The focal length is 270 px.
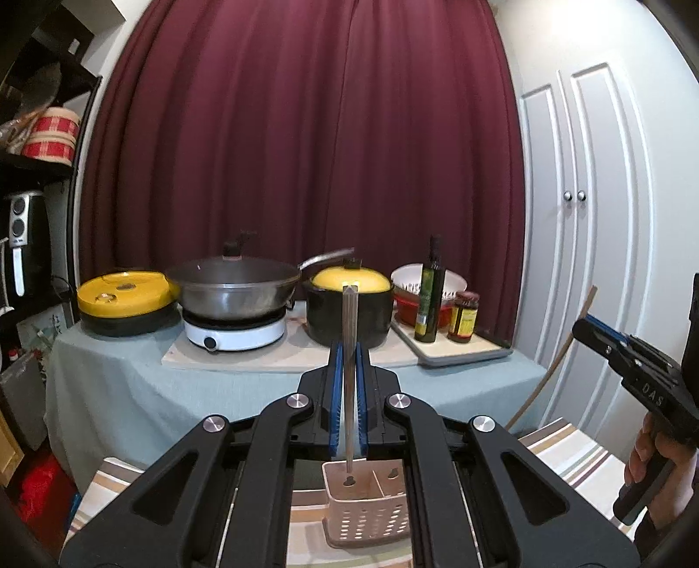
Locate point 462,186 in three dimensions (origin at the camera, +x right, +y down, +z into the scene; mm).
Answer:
(450, -382, 956)

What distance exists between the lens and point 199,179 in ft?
2.585

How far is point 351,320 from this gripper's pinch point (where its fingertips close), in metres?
0.028

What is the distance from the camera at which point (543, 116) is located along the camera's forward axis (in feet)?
2.513

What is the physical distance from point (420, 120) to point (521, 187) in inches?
18.78

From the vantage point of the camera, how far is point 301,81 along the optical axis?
2.579 feet

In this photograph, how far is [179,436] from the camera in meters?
0.386

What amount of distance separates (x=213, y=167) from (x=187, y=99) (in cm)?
30.6

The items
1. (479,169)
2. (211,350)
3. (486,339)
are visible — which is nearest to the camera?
(211,350)

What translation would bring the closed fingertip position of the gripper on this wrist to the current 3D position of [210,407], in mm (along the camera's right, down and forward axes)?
(-256, 195, 278)

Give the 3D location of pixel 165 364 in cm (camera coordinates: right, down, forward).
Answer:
(-37.5, 16.8, 43.6)

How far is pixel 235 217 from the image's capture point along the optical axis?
868 millimetres

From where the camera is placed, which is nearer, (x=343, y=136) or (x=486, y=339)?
(x=486, y=339)

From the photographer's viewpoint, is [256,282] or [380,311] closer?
[256,282]

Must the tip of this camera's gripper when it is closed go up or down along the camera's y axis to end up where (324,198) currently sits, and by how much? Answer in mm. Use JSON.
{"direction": "up", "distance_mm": 329}

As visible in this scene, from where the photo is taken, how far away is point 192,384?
427 millimetres

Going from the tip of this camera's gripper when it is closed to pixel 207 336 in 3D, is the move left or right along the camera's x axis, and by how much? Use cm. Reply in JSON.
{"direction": "left", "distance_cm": 28.3}

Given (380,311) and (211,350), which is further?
(380,311)

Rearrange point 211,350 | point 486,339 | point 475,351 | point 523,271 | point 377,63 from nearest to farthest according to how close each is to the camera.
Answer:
point 211,350
point 475,351
point 486,339
point 377,63
point 523,271

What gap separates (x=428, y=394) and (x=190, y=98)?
1170 mm

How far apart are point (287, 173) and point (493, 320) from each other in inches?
37.13

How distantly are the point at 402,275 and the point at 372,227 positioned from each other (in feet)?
0.792

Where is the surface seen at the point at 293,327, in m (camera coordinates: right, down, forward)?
(-0.153, 0.121, 0.715)

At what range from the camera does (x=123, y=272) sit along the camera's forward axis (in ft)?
1.938

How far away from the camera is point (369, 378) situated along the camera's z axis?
0.095 m

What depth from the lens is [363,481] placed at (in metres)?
0.270

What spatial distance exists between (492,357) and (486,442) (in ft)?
2.148
